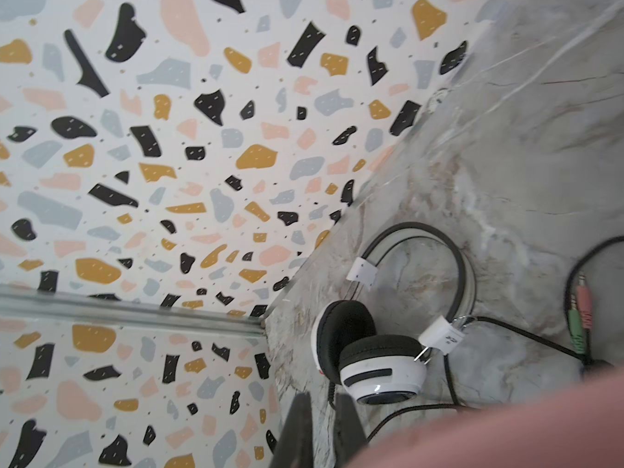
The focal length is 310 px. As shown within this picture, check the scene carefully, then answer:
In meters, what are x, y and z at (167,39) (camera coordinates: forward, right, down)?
(0.360, -0.161, -0.204)

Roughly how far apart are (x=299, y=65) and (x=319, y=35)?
0.133 feet

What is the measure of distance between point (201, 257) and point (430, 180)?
413 millimetres

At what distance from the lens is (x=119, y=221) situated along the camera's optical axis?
0.49 meters

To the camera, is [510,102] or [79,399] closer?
[510,102]

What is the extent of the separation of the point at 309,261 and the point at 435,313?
0.997 ft

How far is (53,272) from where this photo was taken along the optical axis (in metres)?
0.52

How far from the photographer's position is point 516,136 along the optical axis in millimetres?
344

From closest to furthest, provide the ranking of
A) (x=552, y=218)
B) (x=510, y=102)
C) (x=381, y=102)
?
(x=552, y=218) < (x=510, y=102) < (x=381, y=102)

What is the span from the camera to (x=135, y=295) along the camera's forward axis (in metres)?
0.59

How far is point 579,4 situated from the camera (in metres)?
0.32

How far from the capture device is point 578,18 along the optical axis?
32.2 centimetres

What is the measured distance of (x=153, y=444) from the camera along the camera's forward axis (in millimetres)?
506

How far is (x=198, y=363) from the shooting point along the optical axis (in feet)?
2.06

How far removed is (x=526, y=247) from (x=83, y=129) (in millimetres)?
525

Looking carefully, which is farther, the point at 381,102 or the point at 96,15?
the point at 381,102

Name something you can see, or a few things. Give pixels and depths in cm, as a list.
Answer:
- white headset (375,373): 31.7 cm

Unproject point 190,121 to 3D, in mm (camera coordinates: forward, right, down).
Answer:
(423, -160, -139)
